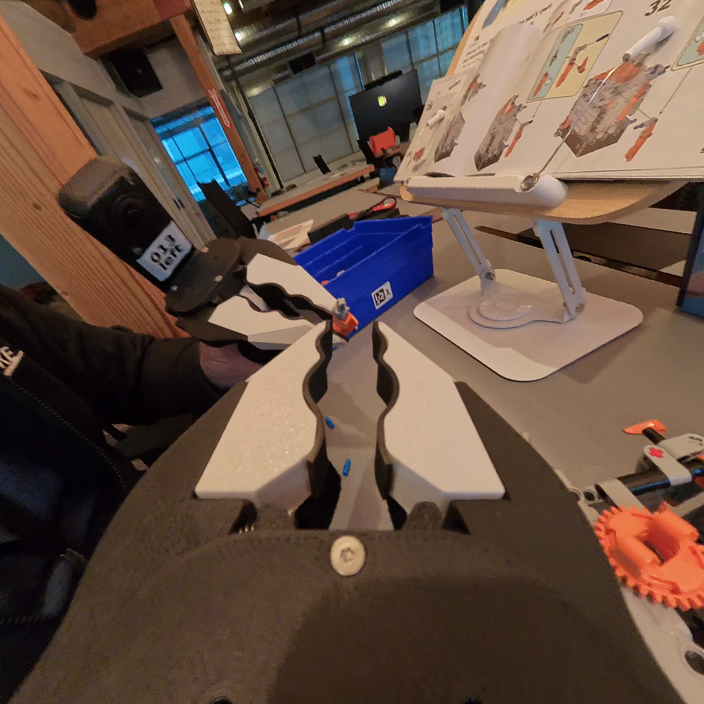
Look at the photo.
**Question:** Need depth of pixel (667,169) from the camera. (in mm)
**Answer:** 151

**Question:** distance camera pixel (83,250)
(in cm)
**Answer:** 58.7

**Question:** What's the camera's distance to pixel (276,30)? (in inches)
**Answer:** 188.0

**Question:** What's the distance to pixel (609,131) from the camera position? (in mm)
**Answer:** 179

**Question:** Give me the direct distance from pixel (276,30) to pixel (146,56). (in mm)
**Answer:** 2054

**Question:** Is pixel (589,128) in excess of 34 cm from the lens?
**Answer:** nope

